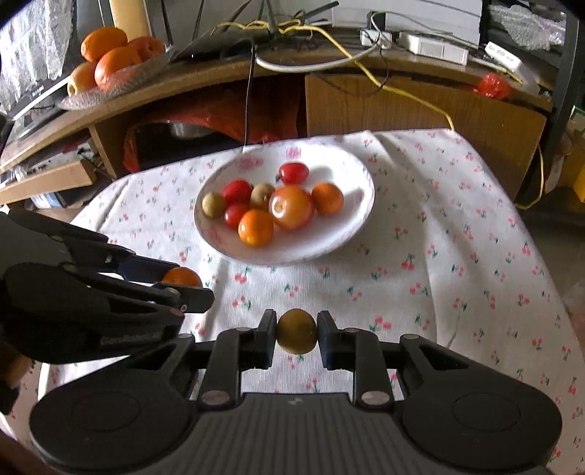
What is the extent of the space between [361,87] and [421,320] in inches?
12.37

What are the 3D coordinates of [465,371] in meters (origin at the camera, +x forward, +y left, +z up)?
(0.060, -0.048, -0.033)

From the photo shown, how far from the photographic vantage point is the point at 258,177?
1.009 feet

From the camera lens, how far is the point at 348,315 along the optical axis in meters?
0.210

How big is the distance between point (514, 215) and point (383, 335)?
219mm

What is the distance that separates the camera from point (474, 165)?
11.35 inches

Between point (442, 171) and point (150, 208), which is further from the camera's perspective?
point (150, 208)

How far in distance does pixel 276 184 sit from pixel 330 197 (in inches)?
3.29

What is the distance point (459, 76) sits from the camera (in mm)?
284

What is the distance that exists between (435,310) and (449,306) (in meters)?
0.013

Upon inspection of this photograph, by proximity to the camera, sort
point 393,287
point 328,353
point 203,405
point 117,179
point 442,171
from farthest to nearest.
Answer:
point 117,179 → point 442,171 → point 393,287 → point 328,353 → point 203,405

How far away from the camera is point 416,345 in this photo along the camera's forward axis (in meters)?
0.080

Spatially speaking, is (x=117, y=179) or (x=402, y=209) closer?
(x=402, y=209)

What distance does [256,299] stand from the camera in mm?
228

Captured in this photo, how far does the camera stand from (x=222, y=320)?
219mm

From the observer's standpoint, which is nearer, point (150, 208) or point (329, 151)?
point (329, 151)

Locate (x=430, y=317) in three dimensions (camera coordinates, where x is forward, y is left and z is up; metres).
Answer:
(0.195, -0.109, -0.051)

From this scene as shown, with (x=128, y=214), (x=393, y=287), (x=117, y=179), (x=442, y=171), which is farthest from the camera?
(x=117, y=179)

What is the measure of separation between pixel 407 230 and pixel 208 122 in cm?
35.7

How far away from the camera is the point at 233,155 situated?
1.186 feet

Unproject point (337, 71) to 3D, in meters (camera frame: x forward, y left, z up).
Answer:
(0.317, -0.060, 0.257)

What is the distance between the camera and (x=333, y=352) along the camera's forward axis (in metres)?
0.094

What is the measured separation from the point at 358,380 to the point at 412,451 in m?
0.028
